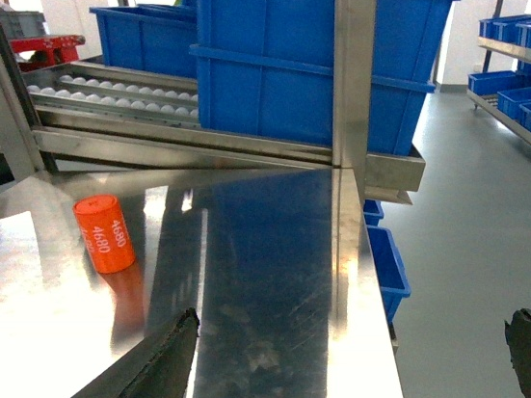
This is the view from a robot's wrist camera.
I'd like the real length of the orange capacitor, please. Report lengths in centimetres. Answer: 9.3 centimeters
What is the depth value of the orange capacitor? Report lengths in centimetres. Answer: 42.1 centimeters
